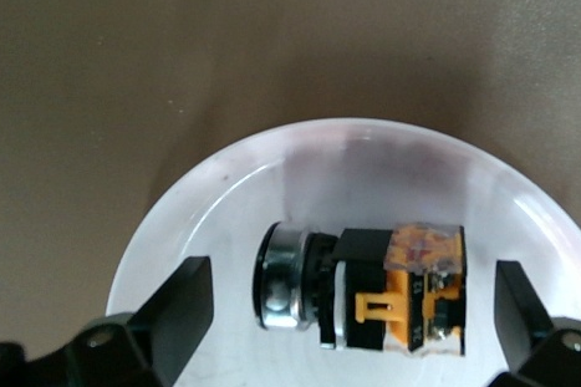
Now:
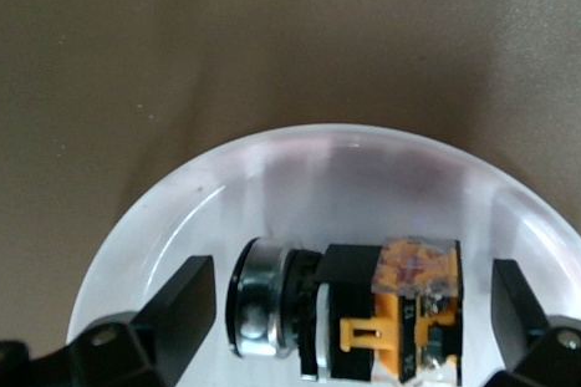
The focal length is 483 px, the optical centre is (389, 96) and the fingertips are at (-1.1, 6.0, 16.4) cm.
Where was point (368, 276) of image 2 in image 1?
[380, 256]
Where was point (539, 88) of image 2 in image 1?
[537, 87]
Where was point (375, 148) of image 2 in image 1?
[385, 141]
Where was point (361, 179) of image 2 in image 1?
[373, 169]
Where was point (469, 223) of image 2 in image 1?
[473, 210]
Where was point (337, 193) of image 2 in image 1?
[351, 182]
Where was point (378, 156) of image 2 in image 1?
[389, 148]
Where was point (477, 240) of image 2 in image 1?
[479, 225]
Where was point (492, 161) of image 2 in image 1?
[494, 153]
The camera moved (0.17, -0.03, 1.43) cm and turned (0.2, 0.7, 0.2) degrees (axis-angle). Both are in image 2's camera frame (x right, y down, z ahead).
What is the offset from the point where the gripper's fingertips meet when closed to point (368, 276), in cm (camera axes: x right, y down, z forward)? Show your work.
In image 1: (380, 256)
Lens distortion: small
Corrected for the turn = (380, 256) rotated by (-0.2, -0.7, -0.2) degrees = (375, 258)
Shift in y = 258 - 276 = -18 px
Pixels from centre = 258 - 96 = 162 px
Depth = (focal length * move down - pixels from centre * move ahead) / shift = (483 * (-0.03) - 162 * 1.43) / (-18) = (-14.49 - 231.66) / (-18) = -246.15 / (-18) = 13.7 cm
Right of the camera = (x - centre x) * depth / focal length = (368 - 389) * 13.7 / 483 = -0.6 cm
Down from the camera = (y - centre y) * depth / focal length = (276 - 96) * 13.7 / 483 = 5.1 cm
Offset = (right, down, depth) - fingertips = (-0.6, 5.1, 13.7) - (-1.1, 6.0, 16.4) = (0.5, -0.9, -2.7) cm
Between the fingers? maybe
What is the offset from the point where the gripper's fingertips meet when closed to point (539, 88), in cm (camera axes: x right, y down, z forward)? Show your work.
In image 1: (537, 87)
Lens distortion: small
Corrected for the turn = (537, 87) rotated by (-0.2, -0.7, -0.2) degrees = (531, 88)
Shift in x = 531 - 539 = -8 px, too small to triangulate
Estimated depth ≈ 15.4 cm
Right of the camera = (x - centre x) * depth / focal length = (539 - 389) * 15.4 / 483 = 4.8 cm
Down from the camera = (y - centre y) * depth / focal length = (88 - 96) * 15.4 / 483 = -0.3 cm
Offset = (right, down, depth) - fingertips = (4.8, -0.3, 15.4) - (-1.1, 6.0, 16.4) = (5.9, -6.3, -1.0) cm
Between the fingers? no
